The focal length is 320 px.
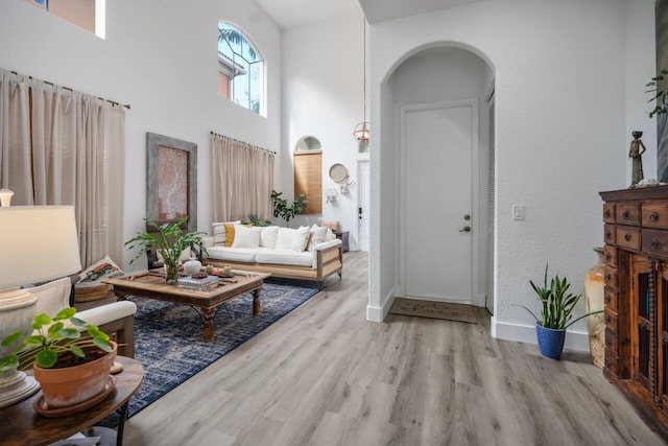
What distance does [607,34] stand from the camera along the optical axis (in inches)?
92.0

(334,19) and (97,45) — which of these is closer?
(97,45)

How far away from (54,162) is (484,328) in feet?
15.7

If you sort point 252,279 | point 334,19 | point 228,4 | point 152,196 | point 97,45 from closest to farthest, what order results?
point 252,279 < point 97,45 < point 152,196 < point 228,4 < point 334,19

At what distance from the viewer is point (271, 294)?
4.00 meters

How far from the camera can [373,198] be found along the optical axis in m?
2.99

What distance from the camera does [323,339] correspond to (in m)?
2.63

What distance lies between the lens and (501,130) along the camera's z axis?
2578 millimetres

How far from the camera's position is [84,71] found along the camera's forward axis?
12.9 feet

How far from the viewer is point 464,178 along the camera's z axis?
11.2 feet

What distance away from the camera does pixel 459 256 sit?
3467 mm

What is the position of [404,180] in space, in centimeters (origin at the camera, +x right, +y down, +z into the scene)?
(80, -48, 360)

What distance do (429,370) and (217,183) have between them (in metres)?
5.20

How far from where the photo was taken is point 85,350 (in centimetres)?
104

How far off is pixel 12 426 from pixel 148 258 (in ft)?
13.0

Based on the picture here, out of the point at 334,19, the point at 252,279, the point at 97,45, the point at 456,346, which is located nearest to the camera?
the point at 456,346

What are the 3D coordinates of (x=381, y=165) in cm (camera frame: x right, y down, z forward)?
(45, -54, 299)

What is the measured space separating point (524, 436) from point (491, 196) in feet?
7.32

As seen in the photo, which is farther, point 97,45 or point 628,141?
point 97,45

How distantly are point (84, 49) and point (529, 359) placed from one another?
5686 millimetres

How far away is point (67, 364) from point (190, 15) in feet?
20.4

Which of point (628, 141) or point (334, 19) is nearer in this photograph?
point (628, 141)

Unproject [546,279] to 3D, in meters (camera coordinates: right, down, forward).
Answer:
(1.65, 0.44, 2.48)
